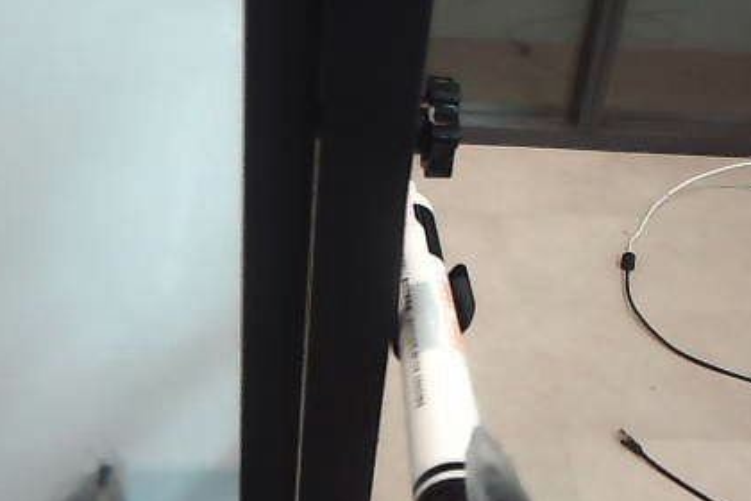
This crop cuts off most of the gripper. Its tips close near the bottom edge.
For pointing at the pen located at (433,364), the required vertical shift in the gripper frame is down.
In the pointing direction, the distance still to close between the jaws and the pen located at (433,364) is 67 millimeters.
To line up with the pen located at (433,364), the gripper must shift right.
